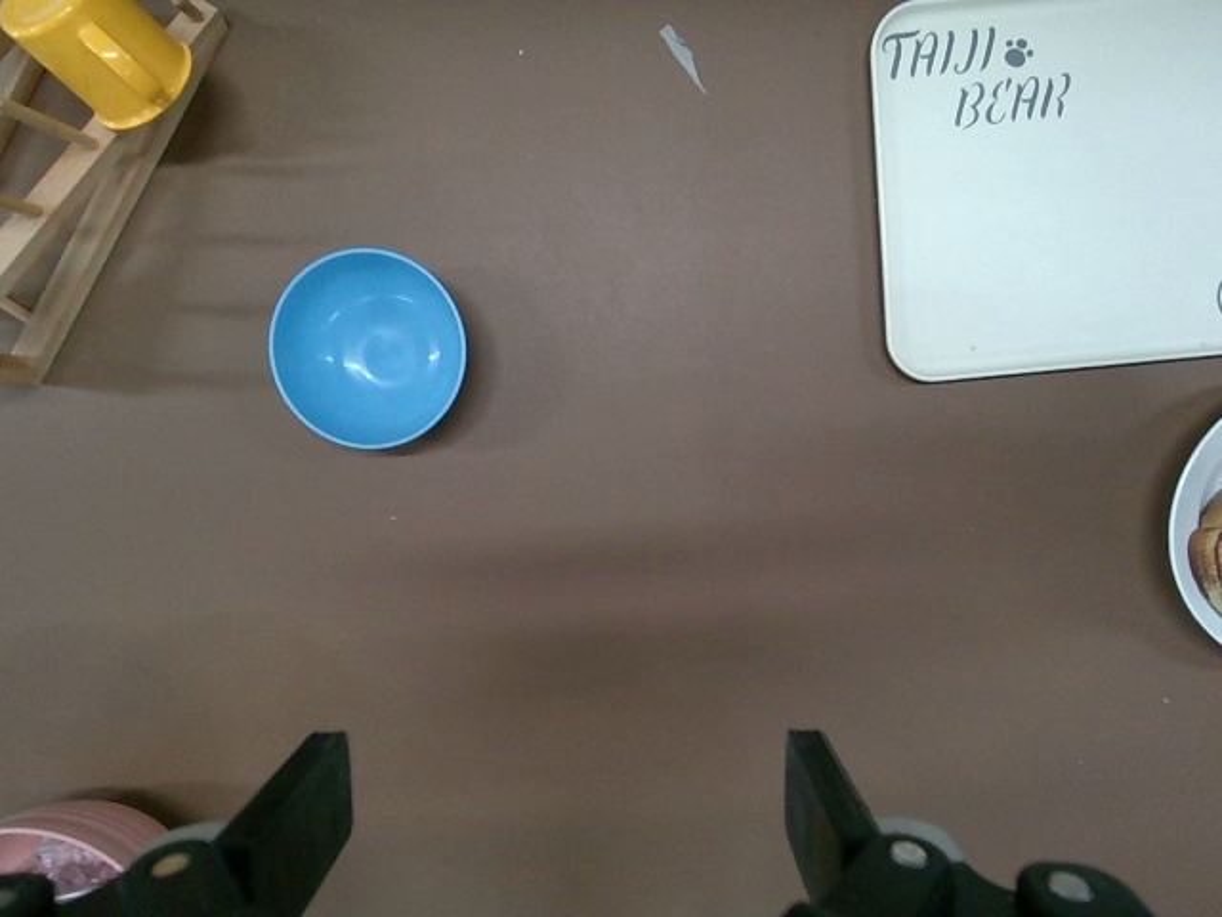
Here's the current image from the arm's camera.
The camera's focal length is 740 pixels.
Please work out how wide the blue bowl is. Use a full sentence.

In reality, the blue bowl is 130 millimeters wide.

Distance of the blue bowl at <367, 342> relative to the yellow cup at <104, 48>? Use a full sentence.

The segment joining the yellow cup at <104, 48> and the blue bowl at <367, 342> has a length of 223 millimeters.

